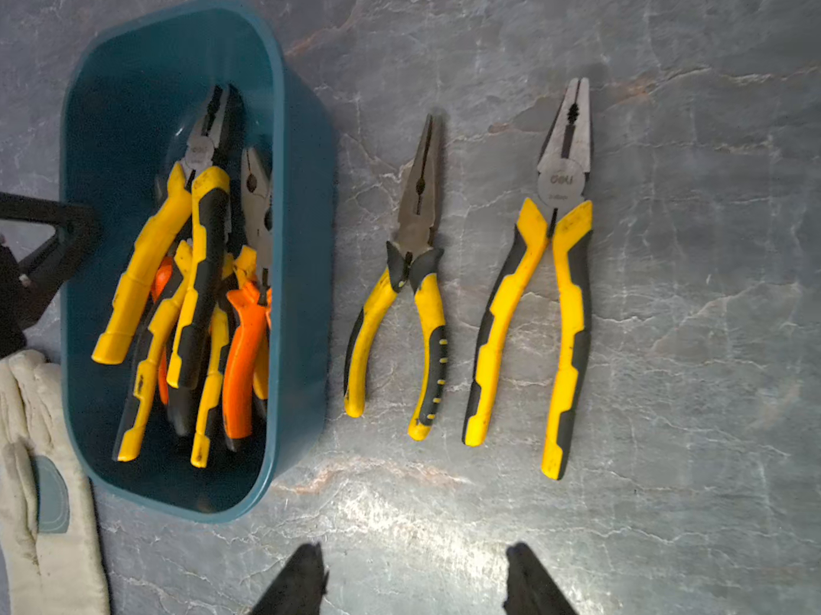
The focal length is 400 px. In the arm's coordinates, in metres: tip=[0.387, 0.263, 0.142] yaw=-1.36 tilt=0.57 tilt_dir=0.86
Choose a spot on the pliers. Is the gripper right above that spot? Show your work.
Pliers: pixel (411, 252)
Where the gripper would land: (496, 439)
Error right in the picture: about -0.044 m
Error up in the picture: about 0.095 m
Picture right, in the arm's axes = (cos(yaw), sin(yaw)) = (cos(-1.36), sin(-1.36)) = (0.209, -0.978)
Picture up, in the arm's axes = (-sin(yaw), cos(yaw)) = (0.978, 0.209)
Move = error right * picture right + error up * picture up = -0.044 * (0.209, -0.978) + 0.095 * (0.978, 0.209) = (0.084, 0.063) m
Goal = tip + move = (0.387, 0.263) + (0.084, 0.063) = (0.471, 0.326) m
Distance to move = sqrt(0.084^2 + 0.063^2) = 0.105 m
Lined up (within 0.02 m)? 0.105 >= 0.02, so no
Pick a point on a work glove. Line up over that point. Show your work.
Work glove: pixel (41, 503)
Where the gripper would land: (496, 439)
Error right in the picture: about -0.408 m
Error up in the picture: about -0.092 m
Picture right, in the arm's axes = (cos(yaw), sin(yaw)) = (cos(-1.36), sin(-1.36)) = (0.209, -0.978)
Picture up, in the arm's axes = (-sin(yaw), cos(yaw)) = (0.978, 0.209)
Move = error right * picture right + error up * picture up = -0.408 * (0.209, -0.978) + (-0.092) * (0.978, 0.209) = (-0.175, 0.380) m
Goal = tip + move = (0.387, 0.263) + (-0.175, 0.380) = (0.212, 0.643) m
Distance to move = sqrt((-0.175)^2 + 0.380^2) = 0.418 m
Lined up to begin with (within 0.02 m)? 0.418 >= 0.02, so no
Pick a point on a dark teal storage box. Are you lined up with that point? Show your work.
Dark teal storage box: pixel (147, 72)
Where the gripper would land: (496, 439)
Error right in the picture: about -0.200 m
Error up in the picture: about 0.199 m
Picture right, in the arm's axes = (cos(yaw), sin(yaw)) = (cos(-1.36), sin(-1.36)) = (0.209, -0.978)
Picture up, in the arm's axes = (-sin(yaw), cos(yaw)) = (0.978, 0.209)
Move = error right * picture right + error up * picture up = -0.200 * (0.209, -0.978) + 0.199 * (0.978, 0.209) = (0.153, 0.237) m
Goal = tip + move = (0.387, 0.263) + (0.153, 0.237) = (0.540, 0.500) m
Distance to move = sqrt(0.153^2 + 0.237^2) = 0.282 m
Lined up (within 0.02 m)? 0.282 >= 0.02, so no
